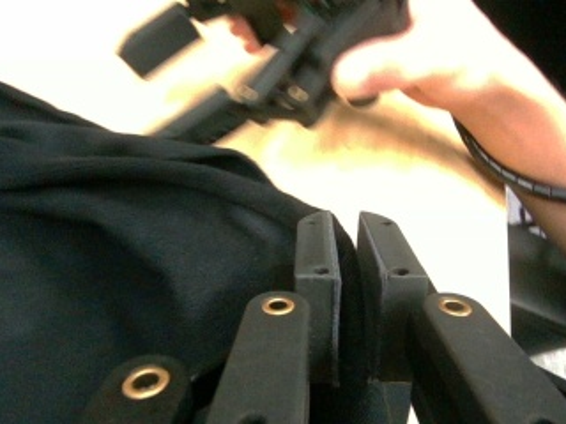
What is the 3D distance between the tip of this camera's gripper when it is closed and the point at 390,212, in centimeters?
15.7

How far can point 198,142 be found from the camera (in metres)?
0.18

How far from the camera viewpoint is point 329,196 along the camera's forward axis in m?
0.25

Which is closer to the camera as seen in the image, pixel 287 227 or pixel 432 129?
pixel 287 227

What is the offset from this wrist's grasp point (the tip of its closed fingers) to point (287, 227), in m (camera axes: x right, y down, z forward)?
(-0.014, -0.002, 0.035)

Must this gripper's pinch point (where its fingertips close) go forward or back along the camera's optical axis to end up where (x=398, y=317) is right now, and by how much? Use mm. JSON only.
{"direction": "back", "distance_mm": 36}

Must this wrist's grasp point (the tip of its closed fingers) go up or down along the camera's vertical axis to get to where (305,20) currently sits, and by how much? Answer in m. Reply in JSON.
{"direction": "up", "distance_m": 0.091}

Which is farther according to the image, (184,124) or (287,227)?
(184,124)

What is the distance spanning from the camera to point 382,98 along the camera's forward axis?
32.0 centimetres

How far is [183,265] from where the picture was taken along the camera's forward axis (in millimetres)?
122

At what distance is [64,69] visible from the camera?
0.23 m

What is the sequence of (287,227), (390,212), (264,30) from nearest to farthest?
(287,227) < (264,30) < (390,212)

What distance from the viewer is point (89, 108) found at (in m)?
0.22

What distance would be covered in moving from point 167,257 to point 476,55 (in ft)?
0.65

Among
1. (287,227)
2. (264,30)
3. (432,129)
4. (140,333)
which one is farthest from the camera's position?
(432,129)

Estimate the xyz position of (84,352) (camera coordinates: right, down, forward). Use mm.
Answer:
(-58, 41, 115)

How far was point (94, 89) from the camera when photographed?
0.738 feet

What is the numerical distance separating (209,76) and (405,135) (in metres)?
0.16

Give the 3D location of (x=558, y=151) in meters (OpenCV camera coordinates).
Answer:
(0.185, -0.041, 0.246)

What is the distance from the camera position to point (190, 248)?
5.07 inches

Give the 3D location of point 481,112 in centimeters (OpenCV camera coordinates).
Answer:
(13.0, -6.5, 24.3)

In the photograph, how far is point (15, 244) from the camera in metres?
0.14

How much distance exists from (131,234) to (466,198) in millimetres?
248

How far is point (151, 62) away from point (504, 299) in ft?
0.85

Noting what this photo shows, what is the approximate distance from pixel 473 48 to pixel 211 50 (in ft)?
0.56

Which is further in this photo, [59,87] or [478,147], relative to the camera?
[478,147]

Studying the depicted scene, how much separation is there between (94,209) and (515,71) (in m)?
0.24
